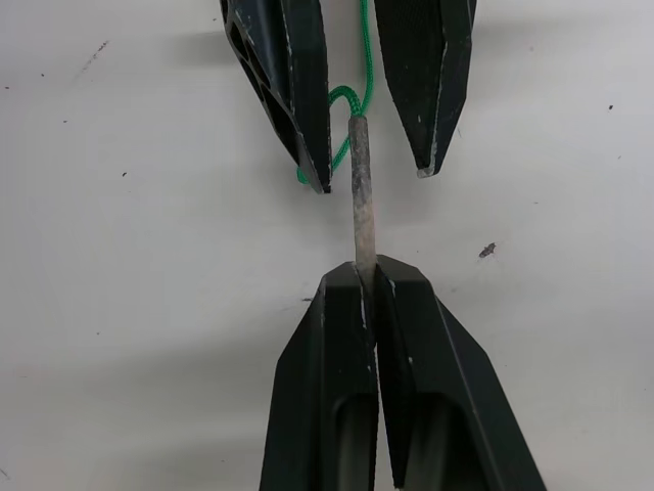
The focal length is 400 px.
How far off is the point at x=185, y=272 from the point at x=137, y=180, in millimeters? 35
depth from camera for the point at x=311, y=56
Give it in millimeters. 80
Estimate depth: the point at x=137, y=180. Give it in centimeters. 13.1
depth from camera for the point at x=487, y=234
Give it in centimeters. 13.9
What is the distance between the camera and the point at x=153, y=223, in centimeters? 12.8
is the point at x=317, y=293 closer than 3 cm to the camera no
